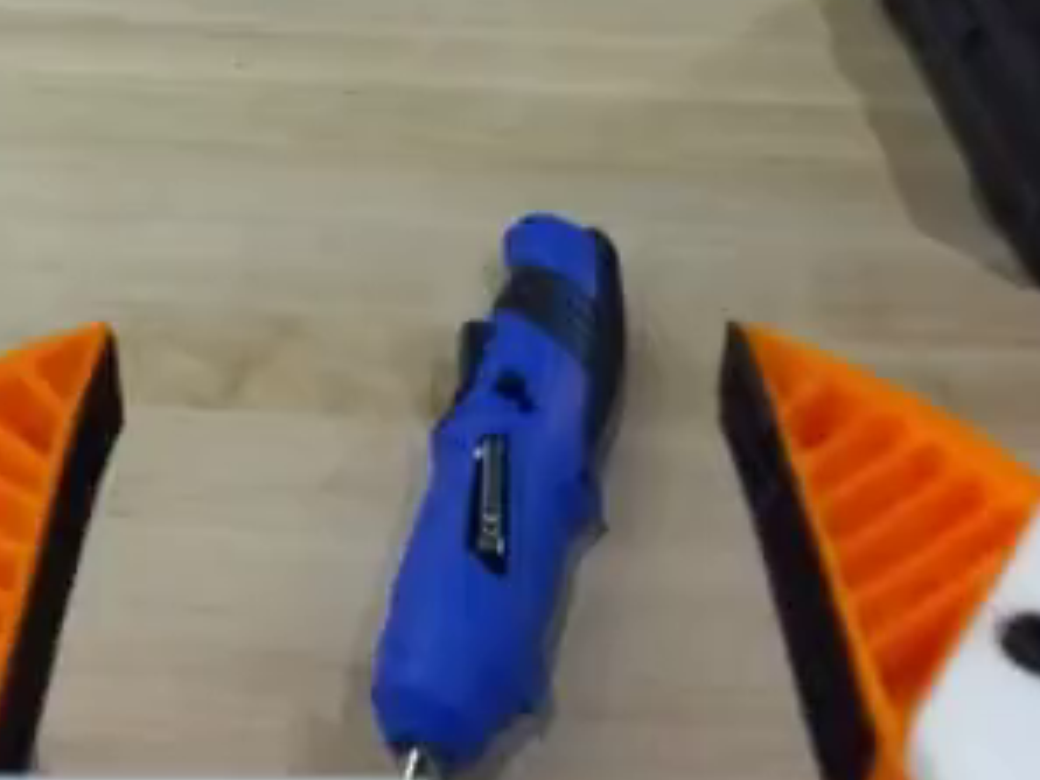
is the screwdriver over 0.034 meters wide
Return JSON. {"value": true}
